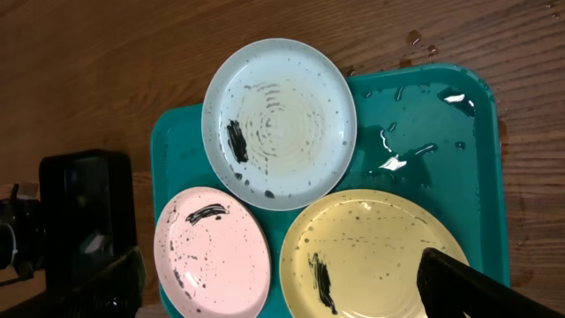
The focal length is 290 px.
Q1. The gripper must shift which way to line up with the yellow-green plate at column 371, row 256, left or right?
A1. Relative to the gripper, the yellow-green plate at column 371, row 256 is on the right.

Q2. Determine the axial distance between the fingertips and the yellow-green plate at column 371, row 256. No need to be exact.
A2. Along the tool axis, the yellow-green plate at column 371, row 256 sits beyond the tool tip by 16 centimeters.

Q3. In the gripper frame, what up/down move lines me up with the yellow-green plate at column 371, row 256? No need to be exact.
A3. The TCP, moving up or down in gripper coordinates to center on the yellow-green plate at column 371, row 256, needs to go 14 centimeters down.

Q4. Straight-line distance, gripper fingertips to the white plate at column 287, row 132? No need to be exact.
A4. The distance from the fingertips to the white plate at column 287, row 132 is 24 centimeters.

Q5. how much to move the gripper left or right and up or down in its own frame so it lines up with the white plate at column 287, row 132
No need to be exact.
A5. The in-plane displacement from the gripper axis to the white plate at column 287, row 132 amounts to 1 centimeter right and 4 centimeters down.

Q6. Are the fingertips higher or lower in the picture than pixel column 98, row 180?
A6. The fingertips are lower in the picture.

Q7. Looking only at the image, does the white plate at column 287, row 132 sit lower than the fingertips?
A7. No.

